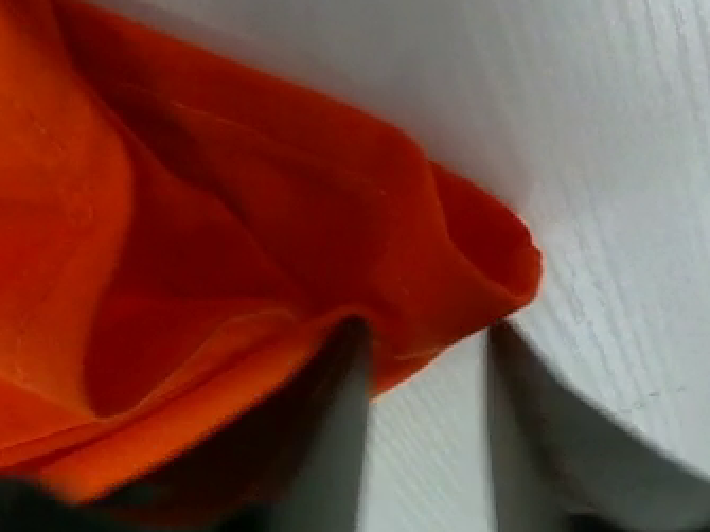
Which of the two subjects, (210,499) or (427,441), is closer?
(210,499)

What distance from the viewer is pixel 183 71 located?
0.130m

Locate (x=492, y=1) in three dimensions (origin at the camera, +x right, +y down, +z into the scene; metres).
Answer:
(0.021, -0.040, 0.122)

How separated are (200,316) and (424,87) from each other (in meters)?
0.054

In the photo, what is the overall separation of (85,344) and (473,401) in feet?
0.277

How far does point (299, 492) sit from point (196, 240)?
7.4 centimetres

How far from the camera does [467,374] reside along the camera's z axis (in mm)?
176

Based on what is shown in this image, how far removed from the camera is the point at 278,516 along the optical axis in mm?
68

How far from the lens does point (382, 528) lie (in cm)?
21.7

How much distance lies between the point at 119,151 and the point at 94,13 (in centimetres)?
2.1

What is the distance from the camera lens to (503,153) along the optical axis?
139 mm

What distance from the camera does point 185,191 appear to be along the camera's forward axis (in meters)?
0.139

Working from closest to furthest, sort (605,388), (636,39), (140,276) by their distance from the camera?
(636,39) → (140,276) → (605,388)

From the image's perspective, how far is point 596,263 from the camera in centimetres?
15.3

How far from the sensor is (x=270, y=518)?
6.6 centimetres

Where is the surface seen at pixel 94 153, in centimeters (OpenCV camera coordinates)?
(-4.0, -1.8, 13.2)

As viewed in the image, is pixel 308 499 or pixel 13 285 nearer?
pixel 308 499

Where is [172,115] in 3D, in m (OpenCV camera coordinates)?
(-0.029, -0.024, 0.133)

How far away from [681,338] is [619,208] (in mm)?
37

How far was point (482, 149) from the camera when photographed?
0.456 ft

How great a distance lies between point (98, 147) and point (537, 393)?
0.252 feet

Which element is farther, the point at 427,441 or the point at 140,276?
the point at 427,441

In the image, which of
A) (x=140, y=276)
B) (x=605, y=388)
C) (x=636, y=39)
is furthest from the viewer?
(x=605, y=388)
